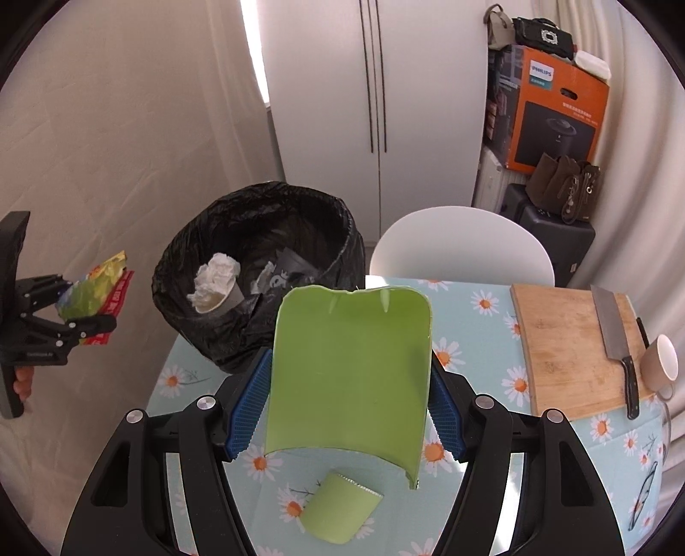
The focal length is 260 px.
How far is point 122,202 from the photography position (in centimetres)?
42.5

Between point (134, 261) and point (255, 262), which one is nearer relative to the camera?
point (255, 262)

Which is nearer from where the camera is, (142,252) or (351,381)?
(351,381)

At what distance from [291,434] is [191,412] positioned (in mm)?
46

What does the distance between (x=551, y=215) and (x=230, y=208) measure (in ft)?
3.241

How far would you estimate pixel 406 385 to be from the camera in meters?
0.092

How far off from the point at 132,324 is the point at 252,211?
0.441m

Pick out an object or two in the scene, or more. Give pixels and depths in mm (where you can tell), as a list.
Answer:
- beige mug (659, 364)
- wooden cutting board (570, 351)
- white chair (463, 248): 471 mm
- bin (257, 274)
- cleaver (612, 329)
- daisy tablecloth (480, 325): 373 mm

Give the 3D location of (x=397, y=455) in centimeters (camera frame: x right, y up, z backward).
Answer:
(2.1, -6.5, -8.3)

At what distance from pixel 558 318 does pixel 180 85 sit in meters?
1.055

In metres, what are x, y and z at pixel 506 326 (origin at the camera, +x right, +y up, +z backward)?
(0.266, -0.069, -0.363)

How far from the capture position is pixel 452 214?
47.1cm

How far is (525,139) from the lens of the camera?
69.0cm

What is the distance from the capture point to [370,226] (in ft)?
4.836

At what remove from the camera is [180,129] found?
552 mm

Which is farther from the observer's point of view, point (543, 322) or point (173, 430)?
point (543, 322)

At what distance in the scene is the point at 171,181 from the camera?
57.1 centimetres

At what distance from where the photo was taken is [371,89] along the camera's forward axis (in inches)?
35.34
